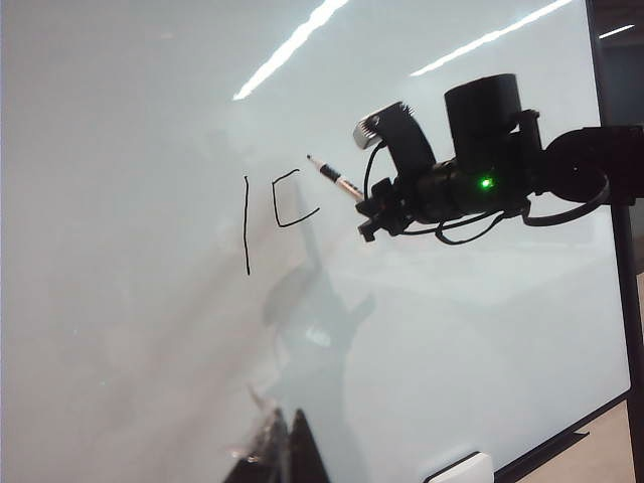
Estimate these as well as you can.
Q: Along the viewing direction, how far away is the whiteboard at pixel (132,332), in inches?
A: 20.9
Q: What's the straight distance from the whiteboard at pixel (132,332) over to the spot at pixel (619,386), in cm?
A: 94.5
